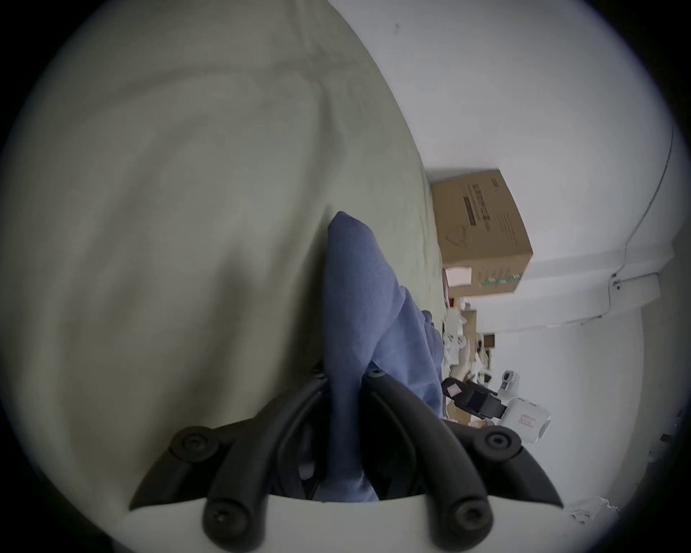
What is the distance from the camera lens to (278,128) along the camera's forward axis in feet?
0.324

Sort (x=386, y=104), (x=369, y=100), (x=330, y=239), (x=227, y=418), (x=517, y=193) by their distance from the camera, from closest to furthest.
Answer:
(x=227, y=418)
(x=330, y=239)
(x=369, y=100)
(x=386, y=104)
(x=517, y=193)

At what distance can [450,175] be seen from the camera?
1.083 m

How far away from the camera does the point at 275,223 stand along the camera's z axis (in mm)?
97

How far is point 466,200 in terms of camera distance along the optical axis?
38.80 inches

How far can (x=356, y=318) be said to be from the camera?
10.3 centimetres

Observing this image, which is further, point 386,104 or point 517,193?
point 517,193

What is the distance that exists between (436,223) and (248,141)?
1123 mm

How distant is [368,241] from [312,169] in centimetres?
6.4

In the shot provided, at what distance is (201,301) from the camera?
64 millimetres

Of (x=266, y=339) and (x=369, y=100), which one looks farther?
(x=369, y=100)

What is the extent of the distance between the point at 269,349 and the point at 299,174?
0.332 feet

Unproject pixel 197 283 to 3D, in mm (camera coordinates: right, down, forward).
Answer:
(-55, 2, 63)

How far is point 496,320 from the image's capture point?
2.627m

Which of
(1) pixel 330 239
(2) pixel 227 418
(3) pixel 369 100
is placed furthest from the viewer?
(3) pixel 369 100

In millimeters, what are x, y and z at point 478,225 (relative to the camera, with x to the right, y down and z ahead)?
(693, -273, 902)

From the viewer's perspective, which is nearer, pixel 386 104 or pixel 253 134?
pixel 253 134

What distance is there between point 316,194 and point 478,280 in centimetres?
119.6

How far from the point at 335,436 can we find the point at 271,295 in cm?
7.4

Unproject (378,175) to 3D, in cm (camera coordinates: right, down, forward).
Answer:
(4.4, -13.7, 25.0)

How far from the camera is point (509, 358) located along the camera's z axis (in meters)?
2.489

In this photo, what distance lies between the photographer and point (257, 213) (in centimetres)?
8.8

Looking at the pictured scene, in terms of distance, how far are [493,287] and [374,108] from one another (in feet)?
4.027
